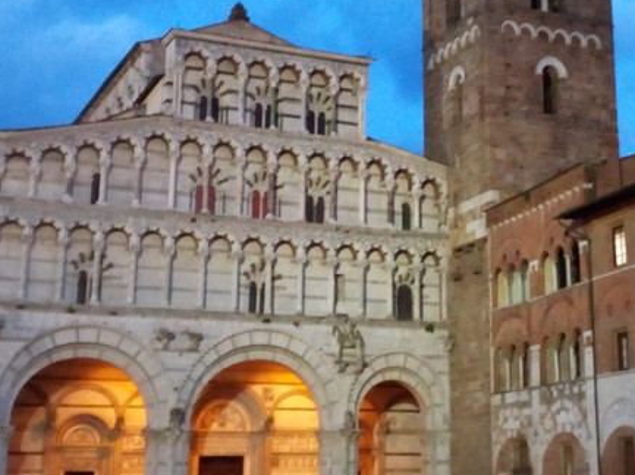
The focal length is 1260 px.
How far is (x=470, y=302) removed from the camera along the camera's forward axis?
4800 cm

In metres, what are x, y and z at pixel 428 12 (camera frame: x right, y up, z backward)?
(4.84, 9.82, -54.09)

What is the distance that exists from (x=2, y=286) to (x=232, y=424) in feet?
37.3

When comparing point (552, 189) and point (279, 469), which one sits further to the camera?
point (279, 469)

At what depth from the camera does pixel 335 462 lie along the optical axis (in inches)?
1833

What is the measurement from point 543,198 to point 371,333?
9.03 m

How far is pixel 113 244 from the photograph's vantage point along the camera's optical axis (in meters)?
45.1

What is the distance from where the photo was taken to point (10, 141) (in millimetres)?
44007

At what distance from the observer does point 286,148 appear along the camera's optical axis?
4760 centimetres

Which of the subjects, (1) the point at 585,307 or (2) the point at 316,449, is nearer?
(1) the point at 585,307

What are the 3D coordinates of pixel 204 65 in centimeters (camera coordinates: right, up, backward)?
(-426, 653, -4774)

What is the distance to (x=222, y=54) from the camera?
4792 cm

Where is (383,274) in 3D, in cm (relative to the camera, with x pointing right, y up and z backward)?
(254, -141, -4843)

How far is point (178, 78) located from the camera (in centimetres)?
4713

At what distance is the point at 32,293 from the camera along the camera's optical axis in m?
43.7

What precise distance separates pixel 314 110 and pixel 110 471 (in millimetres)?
15560

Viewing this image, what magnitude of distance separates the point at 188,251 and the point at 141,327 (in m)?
3.26

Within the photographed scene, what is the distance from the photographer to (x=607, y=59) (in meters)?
50.5

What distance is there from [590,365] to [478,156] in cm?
1124

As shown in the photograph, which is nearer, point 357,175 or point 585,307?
point 585,307

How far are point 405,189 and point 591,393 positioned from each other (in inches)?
510
